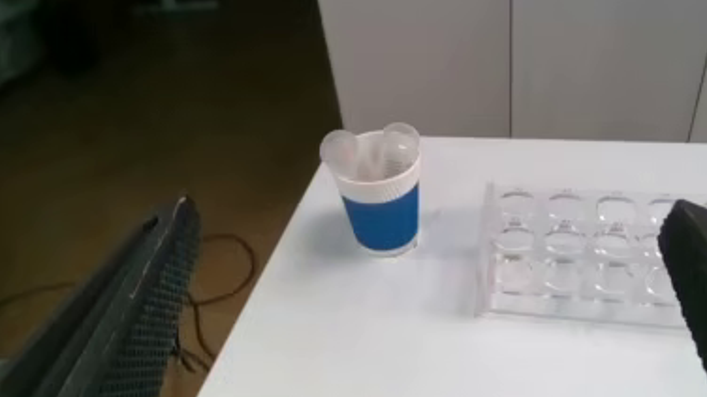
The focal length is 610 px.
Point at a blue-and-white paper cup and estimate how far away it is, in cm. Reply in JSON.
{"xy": [380, 202], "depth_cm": 50.3}
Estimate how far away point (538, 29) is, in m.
1.306
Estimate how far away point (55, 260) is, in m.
1.886
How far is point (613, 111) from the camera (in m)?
1.388
